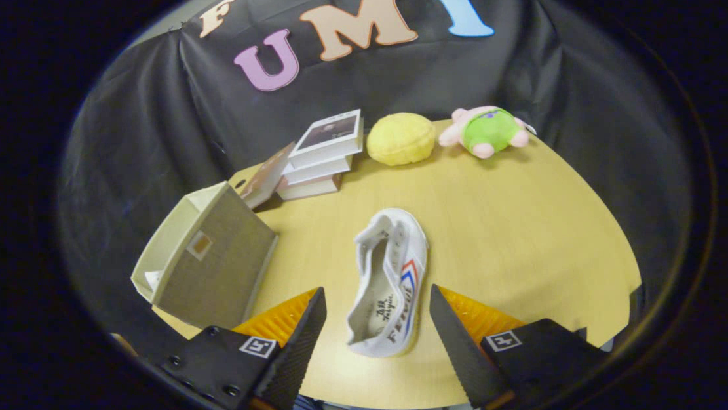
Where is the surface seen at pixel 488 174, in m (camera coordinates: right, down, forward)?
(0.252, -0.074, 0.383)

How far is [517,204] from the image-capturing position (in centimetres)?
29.9

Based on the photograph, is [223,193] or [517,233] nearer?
[517,233]

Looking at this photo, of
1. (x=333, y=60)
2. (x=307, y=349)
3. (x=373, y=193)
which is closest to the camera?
(x=307, y=349)

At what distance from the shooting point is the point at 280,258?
15.33 inches

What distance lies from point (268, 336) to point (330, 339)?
0.671 ft

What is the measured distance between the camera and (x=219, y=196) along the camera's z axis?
309 mm

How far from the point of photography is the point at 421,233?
29.5 cm

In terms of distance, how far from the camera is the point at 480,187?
0.36 m

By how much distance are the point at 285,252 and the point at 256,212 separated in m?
0.23

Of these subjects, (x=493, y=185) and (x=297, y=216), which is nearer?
(x=493, y=185)

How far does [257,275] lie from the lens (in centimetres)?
35.5

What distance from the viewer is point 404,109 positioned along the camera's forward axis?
0.79m

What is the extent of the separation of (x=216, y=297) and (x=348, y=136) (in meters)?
0.45

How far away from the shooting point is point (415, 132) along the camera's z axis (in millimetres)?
439

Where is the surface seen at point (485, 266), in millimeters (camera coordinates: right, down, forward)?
(161, 94, 244)

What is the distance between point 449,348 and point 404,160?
1.447 feet
